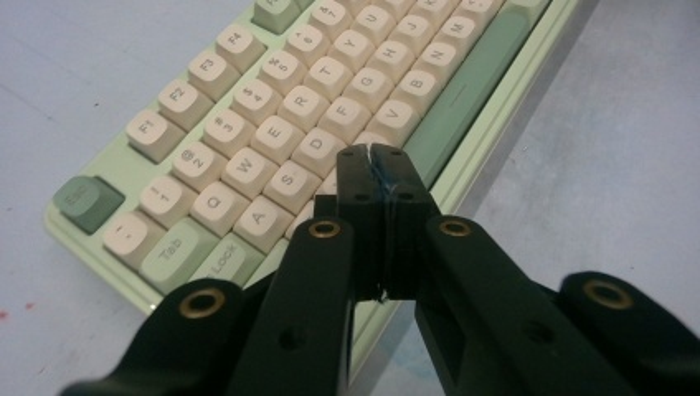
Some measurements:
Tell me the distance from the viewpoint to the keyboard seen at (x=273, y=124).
15.2 cm
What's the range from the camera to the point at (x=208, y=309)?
6.1 cm
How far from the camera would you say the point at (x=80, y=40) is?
23.8 cm
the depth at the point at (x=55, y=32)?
24.3 cm
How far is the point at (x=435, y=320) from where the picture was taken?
7.8 cm
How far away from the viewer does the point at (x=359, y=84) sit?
15.6 cm
